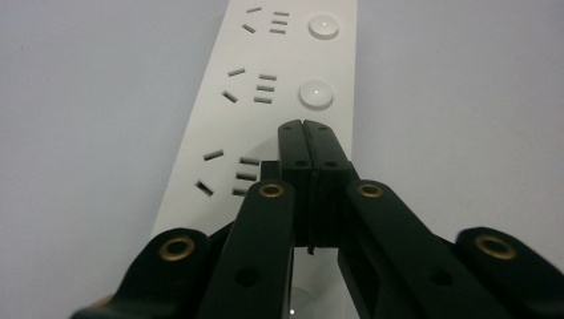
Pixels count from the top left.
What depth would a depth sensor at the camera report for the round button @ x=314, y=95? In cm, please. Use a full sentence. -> Seen from the camera, the round button @ x=314, y=95 lies at a depth of 12.8 centimetres.
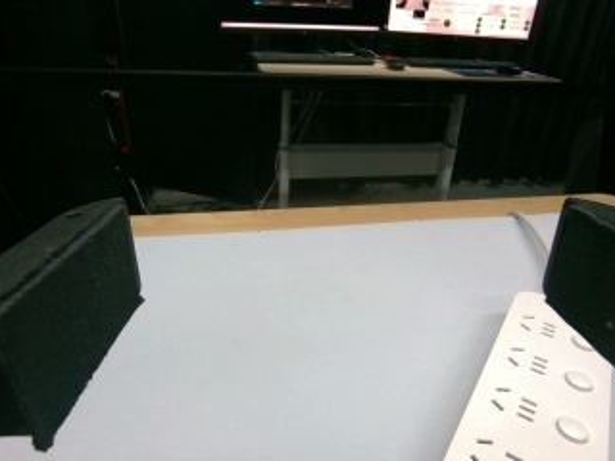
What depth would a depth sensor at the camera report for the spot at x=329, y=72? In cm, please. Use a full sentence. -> Seen from the camera, the spot at x=329, y=72 lies at a depth of 132.5 centimetres.
